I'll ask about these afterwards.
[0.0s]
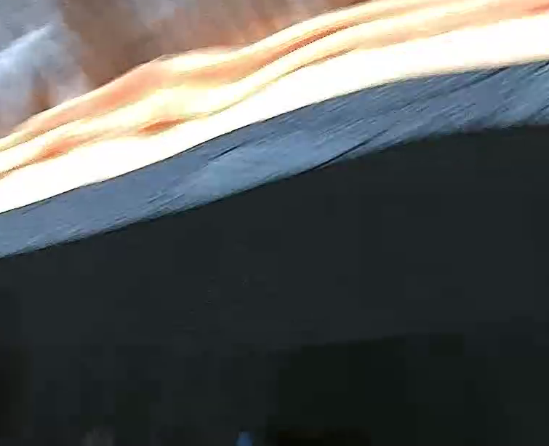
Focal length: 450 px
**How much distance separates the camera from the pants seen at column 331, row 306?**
168 millimetres

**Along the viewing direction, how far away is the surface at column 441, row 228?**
167 millimetres

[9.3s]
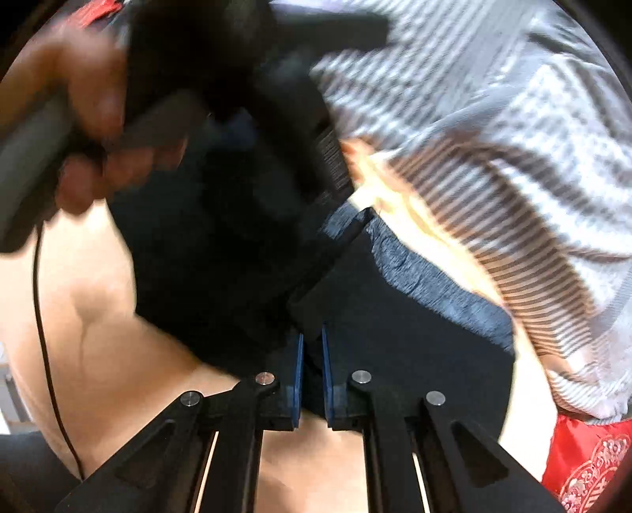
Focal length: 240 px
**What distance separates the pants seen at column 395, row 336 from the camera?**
157 millimetres

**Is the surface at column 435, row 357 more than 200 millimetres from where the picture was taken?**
No

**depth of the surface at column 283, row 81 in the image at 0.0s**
231 millimetres

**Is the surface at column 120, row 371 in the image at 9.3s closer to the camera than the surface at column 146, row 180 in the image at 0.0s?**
Yes

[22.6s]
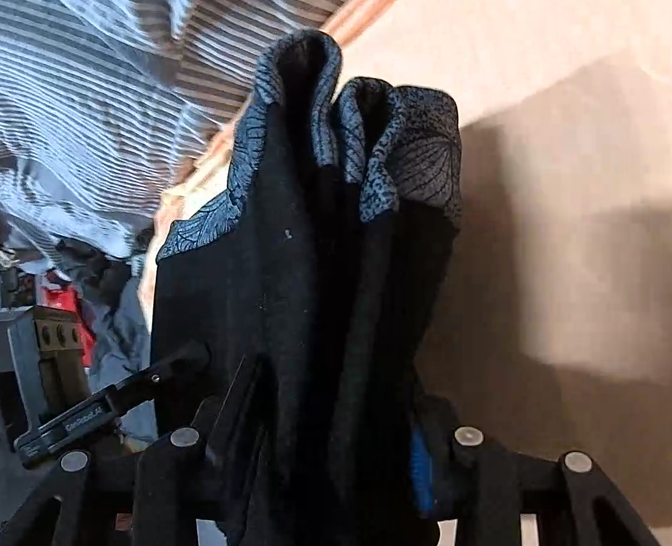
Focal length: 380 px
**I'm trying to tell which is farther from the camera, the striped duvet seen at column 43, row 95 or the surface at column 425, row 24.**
The striped duvet seen at column 43, row 95

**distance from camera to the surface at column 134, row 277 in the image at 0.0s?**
196 millimetres

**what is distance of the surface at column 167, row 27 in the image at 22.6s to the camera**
257 millimetres

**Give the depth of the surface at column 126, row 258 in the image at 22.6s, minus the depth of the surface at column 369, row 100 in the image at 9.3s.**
614 millimetres

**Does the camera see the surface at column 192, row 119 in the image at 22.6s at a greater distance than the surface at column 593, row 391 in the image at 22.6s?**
Yes

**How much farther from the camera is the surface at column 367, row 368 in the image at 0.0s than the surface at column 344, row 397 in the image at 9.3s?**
77 millimetres

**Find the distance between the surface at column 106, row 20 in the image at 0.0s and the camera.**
233 millimetres

